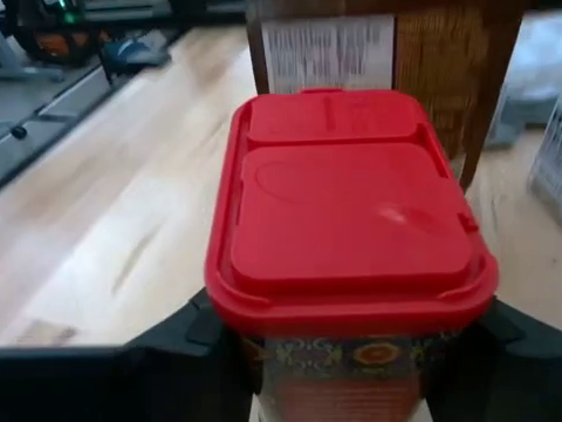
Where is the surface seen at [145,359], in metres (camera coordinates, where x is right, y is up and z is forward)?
(-0.014, -0.015, 0.039)

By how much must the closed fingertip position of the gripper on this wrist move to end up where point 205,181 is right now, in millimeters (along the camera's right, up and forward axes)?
(-62, 37, 136)

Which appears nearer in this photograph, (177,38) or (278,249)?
(278,249)

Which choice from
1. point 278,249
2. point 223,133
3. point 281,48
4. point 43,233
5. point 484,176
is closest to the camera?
point 278,249

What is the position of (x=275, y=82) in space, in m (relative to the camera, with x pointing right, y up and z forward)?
(-0.002, 0.042, 0.124)

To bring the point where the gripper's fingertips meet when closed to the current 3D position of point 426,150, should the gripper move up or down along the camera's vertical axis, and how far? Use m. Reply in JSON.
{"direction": "up", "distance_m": 0.031}

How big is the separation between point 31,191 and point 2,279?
8.0 centimetres

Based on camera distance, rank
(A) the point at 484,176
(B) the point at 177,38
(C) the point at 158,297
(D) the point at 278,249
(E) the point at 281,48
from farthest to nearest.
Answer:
(B) the point at 177,38, (A) the point at 484,176, (C) the point at 158,297, (E) the point at 281,48, (D) the point at 278,249

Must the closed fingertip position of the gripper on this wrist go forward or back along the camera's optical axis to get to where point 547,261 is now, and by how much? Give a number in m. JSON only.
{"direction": "forward", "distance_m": 0.053}

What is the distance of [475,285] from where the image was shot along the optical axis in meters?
0.059

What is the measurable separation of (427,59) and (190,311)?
0.314 ft

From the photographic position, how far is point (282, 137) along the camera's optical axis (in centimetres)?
8.4

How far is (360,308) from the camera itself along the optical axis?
59 millimetres

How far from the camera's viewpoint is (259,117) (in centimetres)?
9.1

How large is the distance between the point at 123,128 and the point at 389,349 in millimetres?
303

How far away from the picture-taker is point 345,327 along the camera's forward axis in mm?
60

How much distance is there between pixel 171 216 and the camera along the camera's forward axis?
0.226 m

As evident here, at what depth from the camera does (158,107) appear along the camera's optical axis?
1.089 ft

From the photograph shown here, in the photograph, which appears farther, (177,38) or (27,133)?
(27,133)

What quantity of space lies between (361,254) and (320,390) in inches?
1.36

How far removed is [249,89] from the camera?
0.328m

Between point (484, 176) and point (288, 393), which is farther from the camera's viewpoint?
point (484, 176)

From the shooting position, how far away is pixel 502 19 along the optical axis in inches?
3.97

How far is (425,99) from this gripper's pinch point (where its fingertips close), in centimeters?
6.2

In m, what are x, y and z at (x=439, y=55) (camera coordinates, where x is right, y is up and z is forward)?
(0.047, 0.046, 0.109)

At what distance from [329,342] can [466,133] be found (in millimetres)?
94

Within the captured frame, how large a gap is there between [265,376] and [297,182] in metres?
0.039
